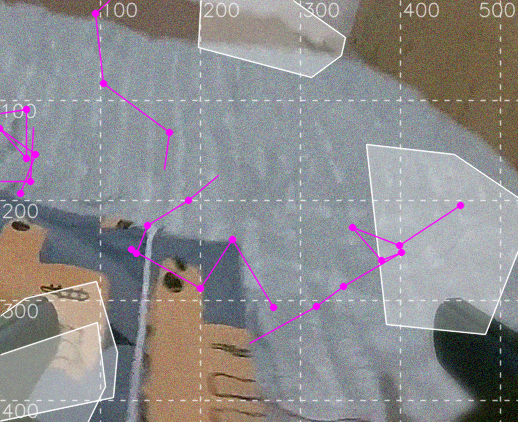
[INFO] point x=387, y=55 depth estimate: 117.9 cm
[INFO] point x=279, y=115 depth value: 45.1 cm
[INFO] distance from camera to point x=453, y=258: 30.2 cm
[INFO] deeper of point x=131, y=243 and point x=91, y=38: Point x=91, y=38
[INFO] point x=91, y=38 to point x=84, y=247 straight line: 35.3 cm
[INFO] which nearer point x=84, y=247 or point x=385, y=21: Point x=84, y=247
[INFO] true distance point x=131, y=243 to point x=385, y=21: 114.9 cm
